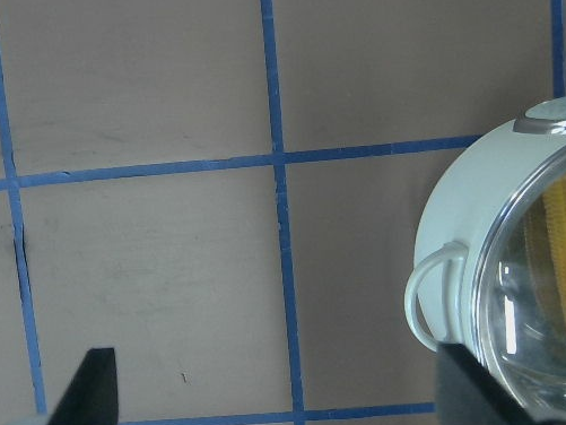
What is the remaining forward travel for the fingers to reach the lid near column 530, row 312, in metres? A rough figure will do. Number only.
0.25
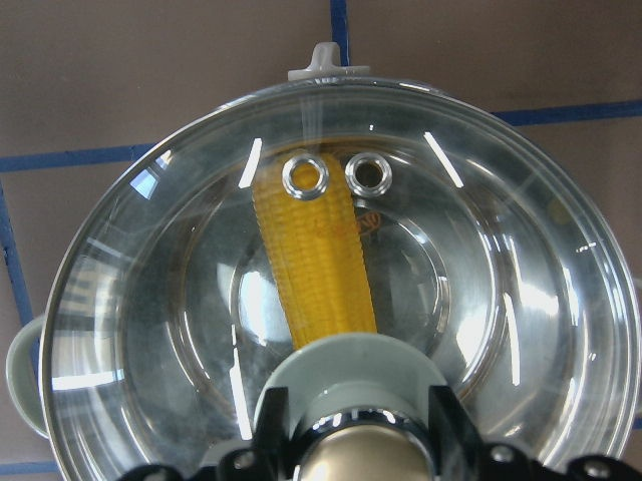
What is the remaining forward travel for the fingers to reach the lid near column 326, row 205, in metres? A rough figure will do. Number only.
0.07
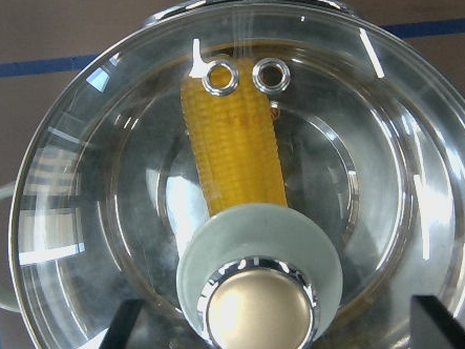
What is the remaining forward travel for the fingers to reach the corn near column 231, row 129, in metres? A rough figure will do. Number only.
0.11
